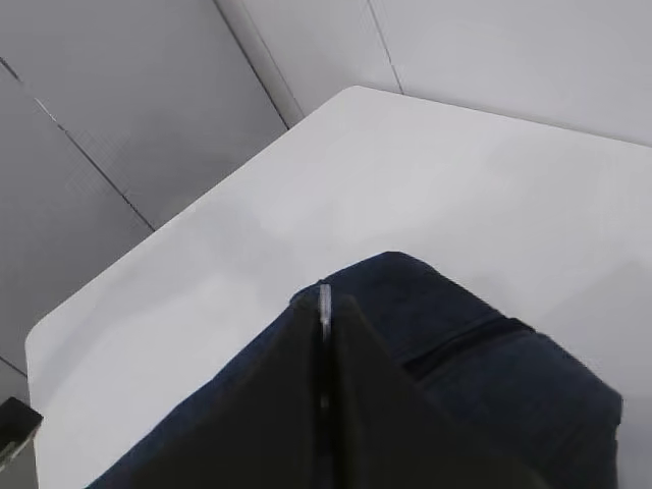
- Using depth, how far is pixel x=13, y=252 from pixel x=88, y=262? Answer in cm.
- 14.1 cm.
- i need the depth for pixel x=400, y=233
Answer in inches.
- 20.0 in.
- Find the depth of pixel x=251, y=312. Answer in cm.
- 52.5 cm.
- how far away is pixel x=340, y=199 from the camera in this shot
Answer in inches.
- 23.7 in.
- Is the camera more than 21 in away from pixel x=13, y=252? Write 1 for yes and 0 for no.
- 1
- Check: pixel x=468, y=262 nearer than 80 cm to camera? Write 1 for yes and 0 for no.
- 1
